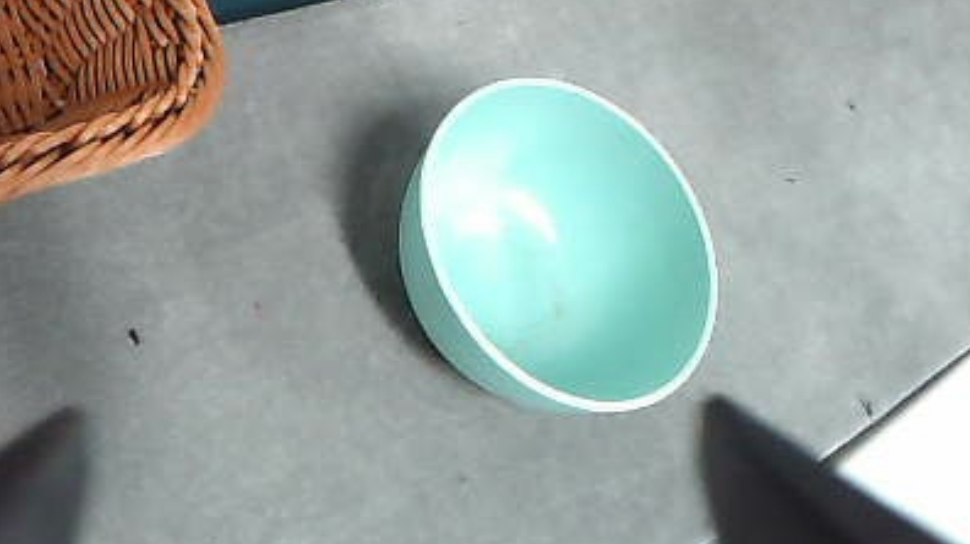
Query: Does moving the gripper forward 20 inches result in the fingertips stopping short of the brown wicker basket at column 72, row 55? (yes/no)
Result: no
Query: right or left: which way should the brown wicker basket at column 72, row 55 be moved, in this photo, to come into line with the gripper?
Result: right
